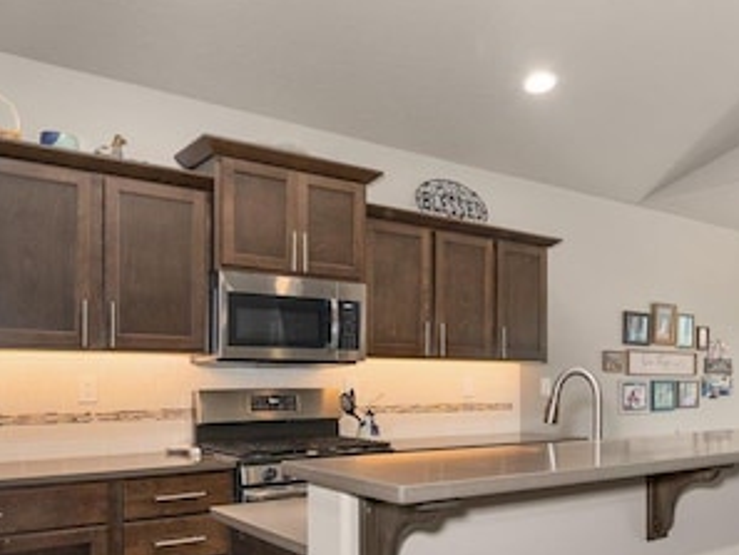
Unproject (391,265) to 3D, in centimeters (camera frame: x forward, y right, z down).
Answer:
(420, 15, -6)

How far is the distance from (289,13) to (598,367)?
10.1 feet

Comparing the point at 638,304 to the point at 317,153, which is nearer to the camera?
the point at 317,153

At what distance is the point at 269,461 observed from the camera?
341 cm

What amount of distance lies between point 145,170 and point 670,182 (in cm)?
353

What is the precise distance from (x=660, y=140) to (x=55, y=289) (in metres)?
3.48

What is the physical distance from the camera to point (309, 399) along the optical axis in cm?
412

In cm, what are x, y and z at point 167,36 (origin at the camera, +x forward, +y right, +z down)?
(369, -81, -102)

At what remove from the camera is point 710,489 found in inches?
77.7

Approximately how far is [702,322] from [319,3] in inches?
161

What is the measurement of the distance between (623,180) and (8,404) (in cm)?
386

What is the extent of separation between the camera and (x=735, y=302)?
20.4 ft

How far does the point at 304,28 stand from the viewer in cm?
370

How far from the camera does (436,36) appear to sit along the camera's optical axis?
378 cm

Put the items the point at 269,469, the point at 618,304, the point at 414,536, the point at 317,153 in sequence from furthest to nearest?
the point at 618,304 > the point at 317,153 > the point at 269,469 > the point at 414,536

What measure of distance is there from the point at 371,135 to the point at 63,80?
4.92ft

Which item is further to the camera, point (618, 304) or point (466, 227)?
point (618, 304)

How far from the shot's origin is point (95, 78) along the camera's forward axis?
3903 millimetres

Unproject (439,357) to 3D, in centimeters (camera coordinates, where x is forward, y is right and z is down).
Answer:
(427, 41, 46)

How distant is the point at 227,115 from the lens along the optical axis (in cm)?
422

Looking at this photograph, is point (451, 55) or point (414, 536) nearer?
point (414, 536)

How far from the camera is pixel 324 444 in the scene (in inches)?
148

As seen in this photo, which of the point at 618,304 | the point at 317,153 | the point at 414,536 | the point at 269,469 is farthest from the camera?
the point at 618,304
